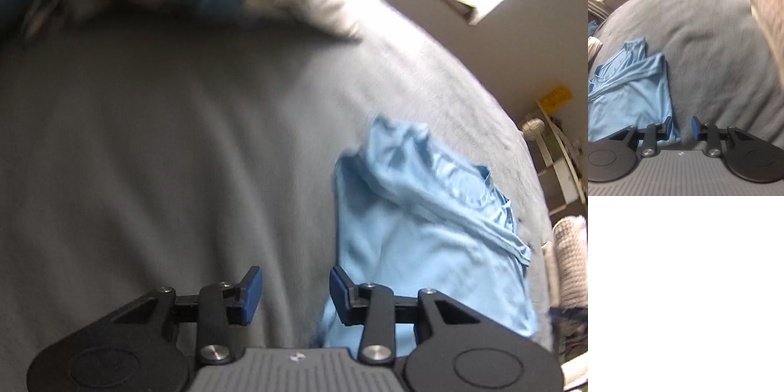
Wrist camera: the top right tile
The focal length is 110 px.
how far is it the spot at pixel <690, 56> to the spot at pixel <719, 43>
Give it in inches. 2.5 inches.
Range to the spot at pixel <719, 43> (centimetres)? 18.9 centimetres.
